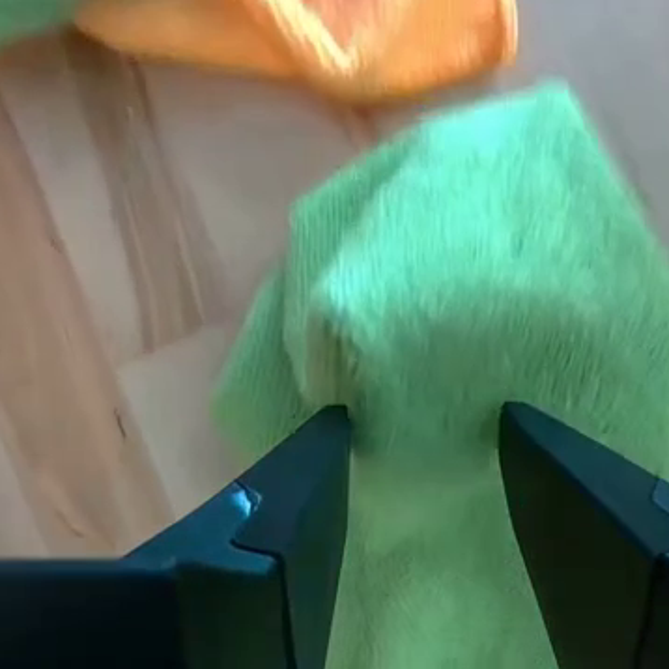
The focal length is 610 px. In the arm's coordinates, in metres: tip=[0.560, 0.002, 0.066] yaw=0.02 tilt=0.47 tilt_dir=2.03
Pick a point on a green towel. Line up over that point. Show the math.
Green towel: at (535, 318)
Spot straight below the gripper: (439, 436)
Error right in the image ≈ 0.016 m
Error up in the image ≈ 0.021 m
Image right, in the arm's axes = (cos(yaw), sin(yaw)) = (cos(0.02), sin(0.02)) = (1.000, 0.020)
Image up, in the arm's axes = (-sin(yaw), cos(yaw)) = (-0.020, 1.000)
Move = error right × image right + error up × image up = 0.016 × (1.000, 0.020) + 0.021 × (-0.020, 1.000) = (0.016, 0.021) m
Goal = tip + move = (0.560, 0.002) + (0.016, 0.021) = (0.576, 0.023) m
Distance to move = √(0.016² + 0.021²) = 0.026 m
Lined up before the move (within 0.02 m)? 0.026 ≥ 0.02, so no
